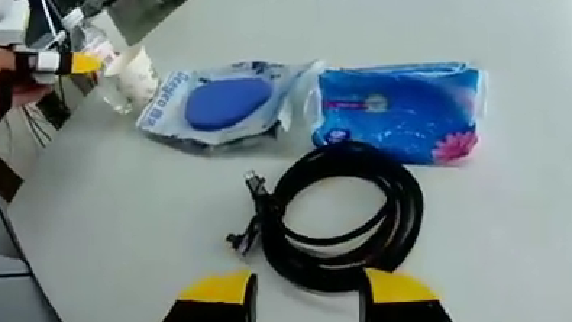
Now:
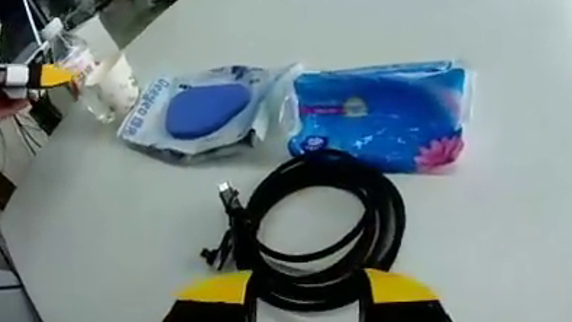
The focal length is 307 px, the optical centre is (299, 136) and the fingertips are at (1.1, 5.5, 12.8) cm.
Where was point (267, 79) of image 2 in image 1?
[288, 74]
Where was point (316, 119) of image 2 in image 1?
[338, 113]
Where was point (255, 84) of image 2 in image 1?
[276, 80]
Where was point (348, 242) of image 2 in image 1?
[370, 228]
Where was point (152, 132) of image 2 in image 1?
[172, 123]
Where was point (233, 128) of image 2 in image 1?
[257, 120]
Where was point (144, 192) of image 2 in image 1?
[164, 181]
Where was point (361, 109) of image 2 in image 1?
[381, 105]
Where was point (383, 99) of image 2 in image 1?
[402, 96]
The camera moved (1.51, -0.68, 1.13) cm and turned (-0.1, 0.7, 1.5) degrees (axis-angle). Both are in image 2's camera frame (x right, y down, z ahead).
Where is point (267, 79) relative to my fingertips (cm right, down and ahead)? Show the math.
Match in image 1: (288, 74)
Lens distortion: small
Corrected for the turn = (288, 74) rotated by (0.1, -0.7, -1.5) degrees = (283, 74)
Parallax in x = 283 - 267 = 16 px
Pixels from centre = 283 - 299 = -16 px
Depth = (focal length * move right - pixels from centre * move ahead) / parallax = (307 * 1.51 - (-16) * 1.13) / 16 = (463.57 - (-18.08)) / 16 = 481.65 / 16 = 30.1 cm
Right of the camera = (x - centre x) * depth / focal length = (267 - 299) * 30.1 / 307 = -3.1 cm
Down from the camera = (y - centre y) * depth / focal length = (79 - 136) * 30.1 / 307 = -5.6 cm
Offset = (right, down, depth) - fingertips = (-3.1, -5.6, 30.1) - (1.1, 5.5, 12.8) = (-4.2, -11.1, 17.3) cm
Between the fingers? no
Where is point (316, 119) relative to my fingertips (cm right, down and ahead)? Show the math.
Match in image 1: (338, 113)
Lens distortion: small
Corrected for the turn = (338, 113) rotated by (0.1, -0.7, -1.5) degrees = (334, 112)
Parallax in x = 334 - 316 = 18 px
Pixels from centre = 334 - 299 = 35 px
Depth = (focal length * move right - pixels from centre * move ahead) / parallax = (307 * 1.51 - 35 * 1.13) / 18 = (463.57 - 39.55) / 18 = 424.02 / 18 = 23.6 cm
Right of the camera = (x - centre x) * depth / focal length = (316 - 299) * 23.6 / 307 = 1.3 cm
Down from the camera = (y - centre y) * depth / focal length = (119 - 136) * 23.6 / 307 = -1.3 cm
Offset = (right, down, depth) - fingertips = (1.3, -1.3, 23.6) - (1.1, 5.5, 12.8) = (0.2, -6.8, 10.8) cm
Between the fingers? no
